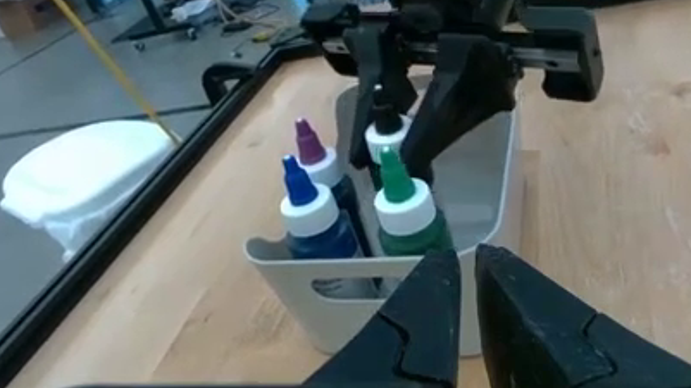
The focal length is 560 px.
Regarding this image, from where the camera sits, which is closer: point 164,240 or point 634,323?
point 634,323

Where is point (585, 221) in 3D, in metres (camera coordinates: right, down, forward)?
(0.160, 0.019, 0.359)

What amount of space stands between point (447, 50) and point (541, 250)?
149 millimetres

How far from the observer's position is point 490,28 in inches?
11.39

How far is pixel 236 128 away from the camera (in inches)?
26.48

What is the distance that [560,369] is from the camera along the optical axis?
62 mm

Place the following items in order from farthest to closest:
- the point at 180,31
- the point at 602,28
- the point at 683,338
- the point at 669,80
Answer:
the point at 180,31, the point at 602,28, the point at 669,80, the point at 683,338

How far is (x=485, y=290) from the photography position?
0.094 m

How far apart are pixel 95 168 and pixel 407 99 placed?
1188 mm

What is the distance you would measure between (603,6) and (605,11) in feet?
0.050

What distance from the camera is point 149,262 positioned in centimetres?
49.2

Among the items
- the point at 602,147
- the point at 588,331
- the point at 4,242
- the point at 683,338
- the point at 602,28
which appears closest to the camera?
the point at 588,331

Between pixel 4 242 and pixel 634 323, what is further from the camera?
pixel 4 242

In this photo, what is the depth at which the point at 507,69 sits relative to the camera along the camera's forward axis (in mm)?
284

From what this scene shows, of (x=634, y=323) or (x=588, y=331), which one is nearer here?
(x=588, y=331)

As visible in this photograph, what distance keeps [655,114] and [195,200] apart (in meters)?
0.421

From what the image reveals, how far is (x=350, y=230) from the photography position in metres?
0.302

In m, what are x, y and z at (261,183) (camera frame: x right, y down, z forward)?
(-0.079, -0.010, 0.545)

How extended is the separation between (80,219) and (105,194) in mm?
82

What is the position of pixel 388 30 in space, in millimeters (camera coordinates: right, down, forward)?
(25, -95, 319)

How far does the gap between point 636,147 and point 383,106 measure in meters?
0.225

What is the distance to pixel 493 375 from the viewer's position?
0.091 meters

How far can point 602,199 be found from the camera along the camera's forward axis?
0.370 m
